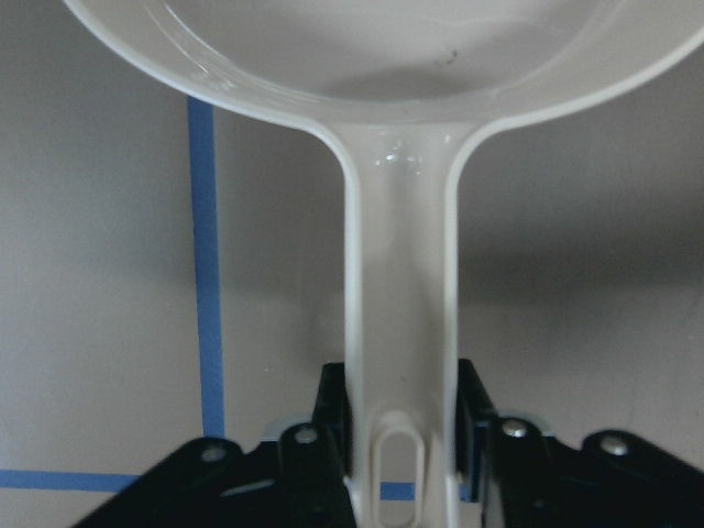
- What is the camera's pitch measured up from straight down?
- 14 degrees
